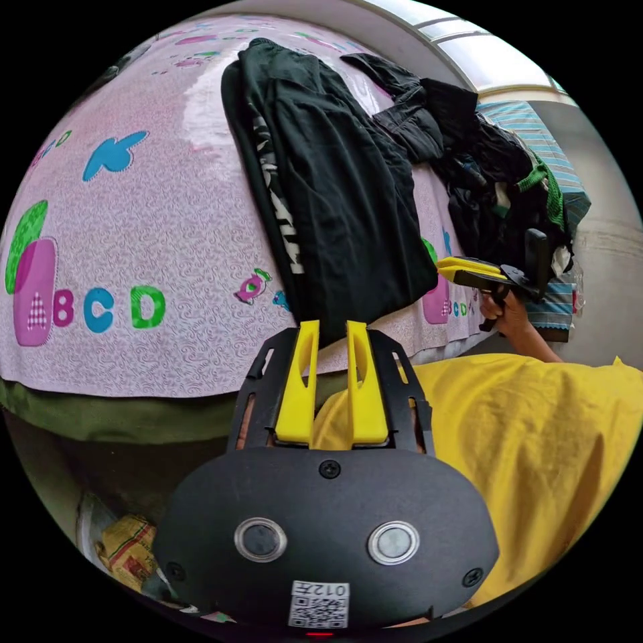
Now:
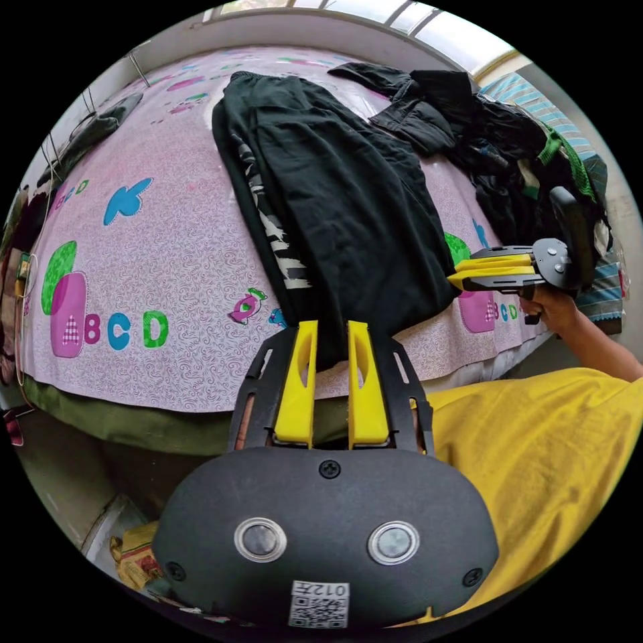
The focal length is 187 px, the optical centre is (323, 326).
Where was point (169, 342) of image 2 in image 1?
[167, 322]
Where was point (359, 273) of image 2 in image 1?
[355, 266]
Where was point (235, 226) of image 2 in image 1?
[243, 202]
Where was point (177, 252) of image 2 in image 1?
[175, 220]
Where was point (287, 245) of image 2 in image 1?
[295, 231]
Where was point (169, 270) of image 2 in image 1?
[165, 240]
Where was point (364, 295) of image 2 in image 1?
[357, 286]
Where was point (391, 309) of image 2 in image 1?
[376, 299]
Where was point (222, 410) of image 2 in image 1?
[228, 391]
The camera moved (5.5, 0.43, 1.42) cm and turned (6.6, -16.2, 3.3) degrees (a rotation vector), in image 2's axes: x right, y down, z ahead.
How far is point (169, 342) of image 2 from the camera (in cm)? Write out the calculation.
Match in image 1: (167, 322)
Lens distortion: too large to triangulate
Estimated depth ≈ 14.3 cm
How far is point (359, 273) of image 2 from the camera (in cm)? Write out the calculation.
Match in image 1: (355, 266)
Lens distortion: small
Corrected for the turn = (355, 266) rotated by (-6.6, 16.2, -3.3) degrees = (409, 281)
Parallax in x = 409 - 359 = 50 px
Pixels from centre = 409 - 323 = 86 px
Depth = (focal length × move right - pixels from centre × move ahead) / parallax = (187 × 5.5 - 86 × 1.42) / 50 = (1028.5 - 122.12) / 50 = 906.38 / 50 = 18.1 cm
